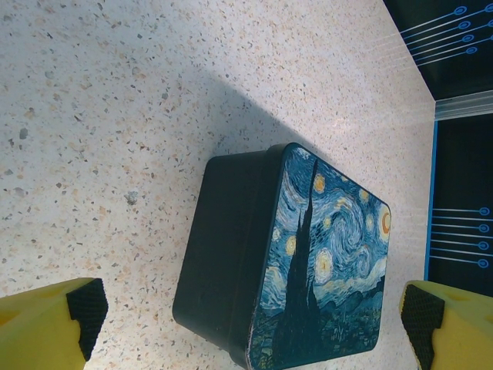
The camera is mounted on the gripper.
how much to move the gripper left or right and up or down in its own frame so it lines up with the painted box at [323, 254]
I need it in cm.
4.9 cm to the right, 5.9 cm down

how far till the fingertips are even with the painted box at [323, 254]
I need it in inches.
approximately 3.5 in

